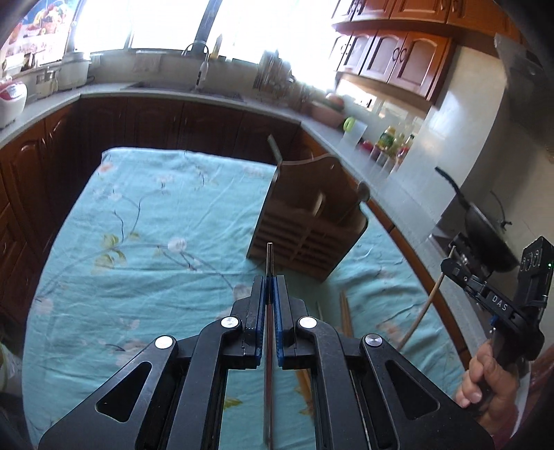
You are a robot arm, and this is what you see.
> What's the z-distance of the wooden utensil holder from the camera, in inches? Digits only. If it isn't there, say not visible.
11.2
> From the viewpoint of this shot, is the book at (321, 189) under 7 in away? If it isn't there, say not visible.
not visible
> Distance from camera: which is greater, the teal floral tablecloth at (145, 222) or pixel (244, 330)? If it isn't there, say not visible.
teal floral tablecloth at (145, 222)
> Work out how far the tap is from the camera's viewpoint. [inches] Digits only. If it isn't there, say not visible.
45.7
